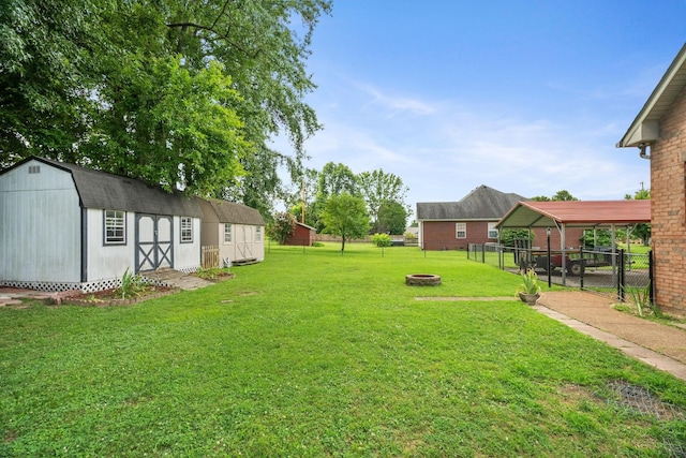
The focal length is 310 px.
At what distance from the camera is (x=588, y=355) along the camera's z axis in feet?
14.8

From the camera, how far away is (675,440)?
2645 mm

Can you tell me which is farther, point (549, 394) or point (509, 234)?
point (509, 234)

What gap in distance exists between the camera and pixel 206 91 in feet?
40.7

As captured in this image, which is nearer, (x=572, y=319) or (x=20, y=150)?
(x=572, y=319)

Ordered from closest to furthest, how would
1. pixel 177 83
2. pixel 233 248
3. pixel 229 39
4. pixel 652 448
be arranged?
pixel 652 448
pixel 177 83
pixel 229 39
pixel 233 248

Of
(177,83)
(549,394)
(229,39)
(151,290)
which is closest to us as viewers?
(549,394)

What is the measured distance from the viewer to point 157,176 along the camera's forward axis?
12.3 metres

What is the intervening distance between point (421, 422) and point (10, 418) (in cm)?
391

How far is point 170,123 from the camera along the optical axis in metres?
11.3

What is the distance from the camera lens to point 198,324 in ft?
20.5

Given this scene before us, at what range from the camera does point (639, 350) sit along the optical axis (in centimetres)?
475

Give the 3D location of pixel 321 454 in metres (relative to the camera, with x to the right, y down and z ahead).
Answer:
(-0.18, 1.80, 2.51)

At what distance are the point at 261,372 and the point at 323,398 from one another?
1046mm

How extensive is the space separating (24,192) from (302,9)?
14.6 meters

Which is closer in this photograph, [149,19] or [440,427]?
[440,427]

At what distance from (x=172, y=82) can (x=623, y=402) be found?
14.5 metres

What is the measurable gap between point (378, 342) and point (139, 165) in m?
12.0

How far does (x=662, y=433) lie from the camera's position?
273cm

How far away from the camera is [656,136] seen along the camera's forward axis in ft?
22.9

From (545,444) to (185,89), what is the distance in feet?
46.2

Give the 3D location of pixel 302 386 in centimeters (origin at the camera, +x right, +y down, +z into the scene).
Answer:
(-46, 181, 360)

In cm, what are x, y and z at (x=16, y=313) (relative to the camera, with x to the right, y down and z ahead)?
(-727, 189, 699)
